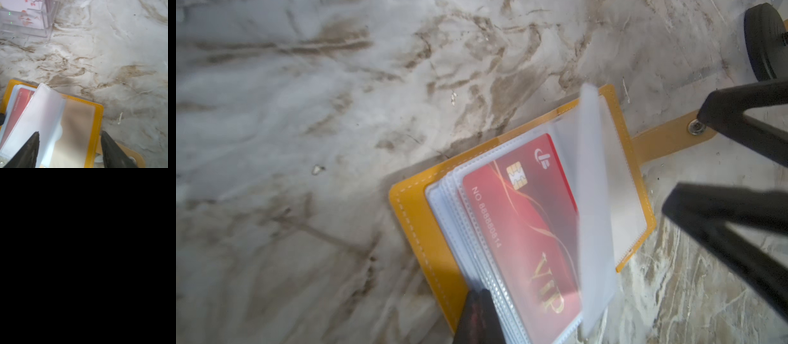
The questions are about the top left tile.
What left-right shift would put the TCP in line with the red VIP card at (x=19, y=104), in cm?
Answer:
Left by 7.5 cm
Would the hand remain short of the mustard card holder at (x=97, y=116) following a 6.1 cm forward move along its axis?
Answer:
No
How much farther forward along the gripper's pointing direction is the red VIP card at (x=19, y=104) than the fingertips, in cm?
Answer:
5.1 cm
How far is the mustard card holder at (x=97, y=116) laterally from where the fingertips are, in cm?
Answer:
Right by 4.2 cm
